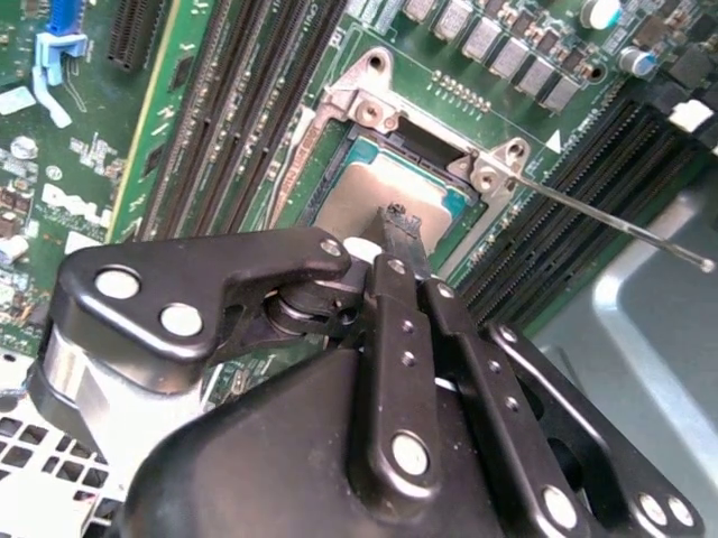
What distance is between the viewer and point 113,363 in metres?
0.07

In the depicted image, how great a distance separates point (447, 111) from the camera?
14.5 centimetres

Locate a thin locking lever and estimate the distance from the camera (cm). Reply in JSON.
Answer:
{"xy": [613, 222], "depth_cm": 11.1}

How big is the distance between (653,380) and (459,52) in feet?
0.40

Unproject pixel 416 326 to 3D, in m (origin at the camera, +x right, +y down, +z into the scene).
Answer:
(0.012, 0.013, 0.094)

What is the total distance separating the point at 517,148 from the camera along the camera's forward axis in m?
0.15

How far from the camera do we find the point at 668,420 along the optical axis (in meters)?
0.13

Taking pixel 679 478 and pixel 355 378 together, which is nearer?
pixel 355 378

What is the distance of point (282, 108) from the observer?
14.3cm

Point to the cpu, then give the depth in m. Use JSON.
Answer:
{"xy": [365, 191], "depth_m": 0.152}

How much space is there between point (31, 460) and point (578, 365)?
0.892 ft

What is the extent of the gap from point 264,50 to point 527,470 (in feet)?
0.42

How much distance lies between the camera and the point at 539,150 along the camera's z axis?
0.15 meters

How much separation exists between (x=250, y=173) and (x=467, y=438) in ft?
0.37

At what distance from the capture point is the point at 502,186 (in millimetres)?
156

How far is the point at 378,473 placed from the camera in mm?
57

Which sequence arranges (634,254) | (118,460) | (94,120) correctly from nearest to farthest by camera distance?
1. (118,460)
2. (94,120)
3. (634,254)

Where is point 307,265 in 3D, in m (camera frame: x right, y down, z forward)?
(-0.011, 0.000, 0.102)

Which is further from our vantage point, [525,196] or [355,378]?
[525,196]
